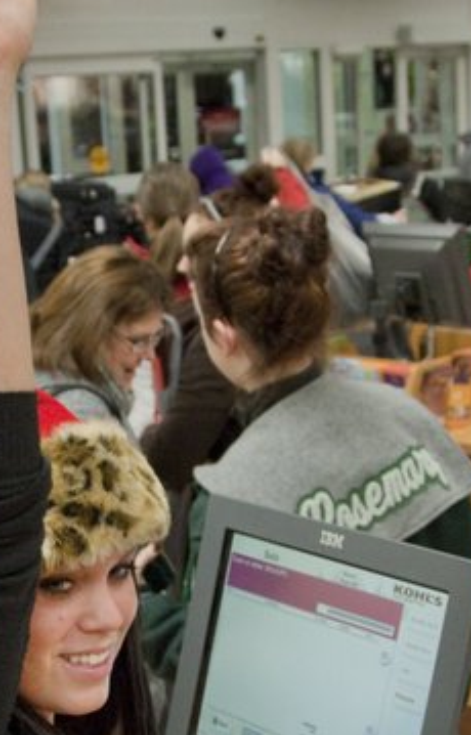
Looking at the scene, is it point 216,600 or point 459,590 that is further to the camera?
point 216,600

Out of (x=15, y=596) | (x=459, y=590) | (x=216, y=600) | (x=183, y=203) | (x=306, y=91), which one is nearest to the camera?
(x=15, y=596)

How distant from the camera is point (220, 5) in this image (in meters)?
11.0

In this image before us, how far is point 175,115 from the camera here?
10959mm

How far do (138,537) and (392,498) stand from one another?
46.3 inches

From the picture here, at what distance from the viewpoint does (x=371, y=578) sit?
163 cm

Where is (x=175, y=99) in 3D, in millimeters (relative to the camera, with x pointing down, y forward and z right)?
(-1943, 10938, -439)

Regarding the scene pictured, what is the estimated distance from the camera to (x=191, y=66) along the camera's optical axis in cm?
1098

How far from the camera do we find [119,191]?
1026 cm

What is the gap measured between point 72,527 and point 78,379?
2051 millimetres

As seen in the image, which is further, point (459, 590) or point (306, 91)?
point (306, 91)

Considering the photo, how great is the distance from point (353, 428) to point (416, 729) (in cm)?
86

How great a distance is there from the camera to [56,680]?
1.21 meters

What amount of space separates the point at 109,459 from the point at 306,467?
43.3 inches

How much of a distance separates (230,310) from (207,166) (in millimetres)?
6837

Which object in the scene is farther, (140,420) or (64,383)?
(140,420)

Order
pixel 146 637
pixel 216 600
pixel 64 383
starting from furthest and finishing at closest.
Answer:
pixel 64 383 → pixel 146 637 → pixel 216 600

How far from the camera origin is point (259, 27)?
36.8ft

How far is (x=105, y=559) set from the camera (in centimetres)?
124

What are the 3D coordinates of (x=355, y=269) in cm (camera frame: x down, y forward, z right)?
(-36, 551, 44)

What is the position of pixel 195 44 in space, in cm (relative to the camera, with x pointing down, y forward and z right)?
(-230, 1075, -28)

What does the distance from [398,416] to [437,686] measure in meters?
0.92

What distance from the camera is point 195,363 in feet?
12.5
